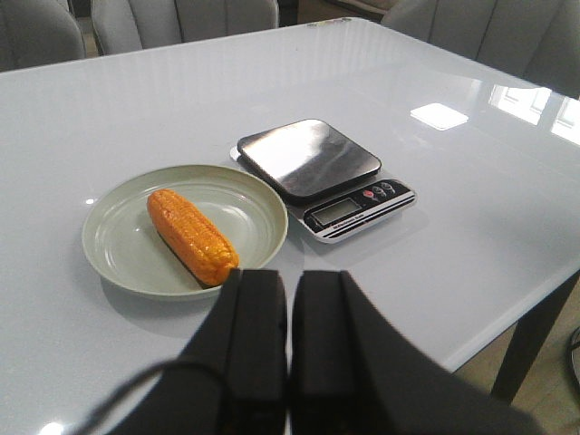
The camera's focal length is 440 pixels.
- Roughly how far is point [157, 339] from point [294, 198] in the actual scene? Roughly is fine.
- Estimated: 193 millimetres.
- Estimate depth: point [430, 56]. Roughly is fine.
- Around 949 millimetres.
- Need the closer of point [157, 339] and point [470, 409] to the camera.
- I'd say point [470, 409].
- Range to point [419, 384]? Roughly is fine.
- About 68 millimetres.
- What's the camera depth reading for point [304, 284]? Roughly is fine.
- The depth is 106 millimetres.
